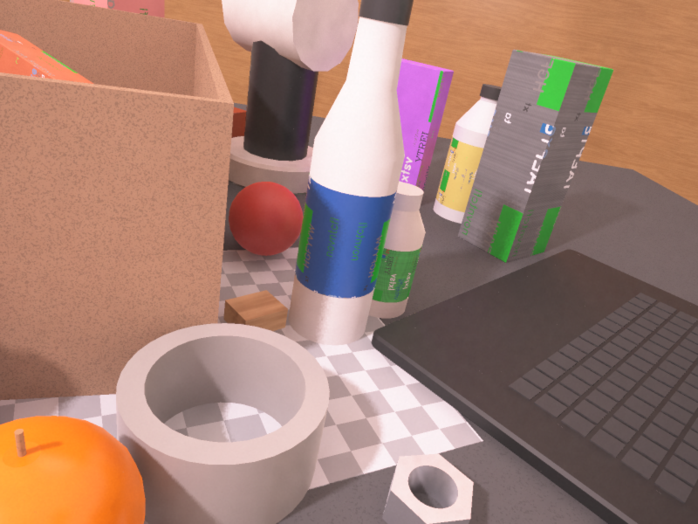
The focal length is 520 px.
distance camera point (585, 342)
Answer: 41.6 cm
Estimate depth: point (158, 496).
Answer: 22.1 cm
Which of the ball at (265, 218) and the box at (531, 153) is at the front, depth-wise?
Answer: the ball
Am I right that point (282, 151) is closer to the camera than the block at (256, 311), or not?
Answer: no
